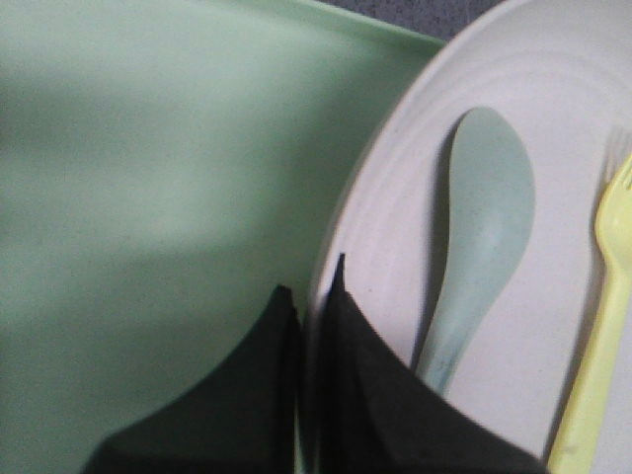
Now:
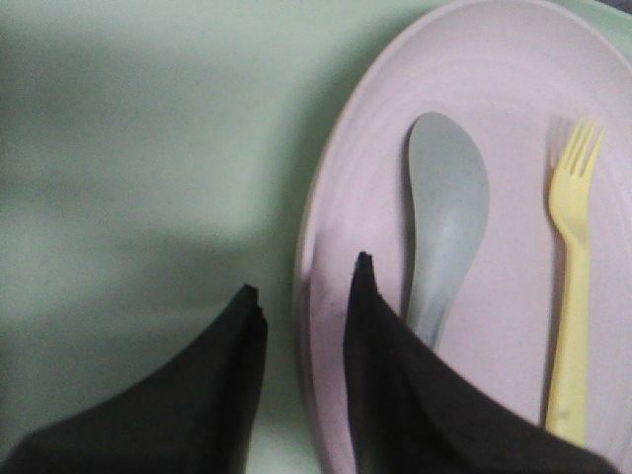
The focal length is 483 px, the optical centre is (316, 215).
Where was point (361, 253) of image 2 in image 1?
moved
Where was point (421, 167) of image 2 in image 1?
moved
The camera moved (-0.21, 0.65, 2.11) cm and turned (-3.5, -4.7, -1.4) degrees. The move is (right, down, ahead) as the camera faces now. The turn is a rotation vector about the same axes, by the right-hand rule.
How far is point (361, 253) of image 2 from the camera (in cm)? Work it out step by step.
Same point in image 1: it moved, so can't triangulate
Depth by eye ≈ 13.3 cm
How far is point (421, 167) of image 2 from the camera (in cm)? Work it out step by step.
Same point in image 1: it moved, so can't triangulate
Depth by eye ≈ 16.6 cm
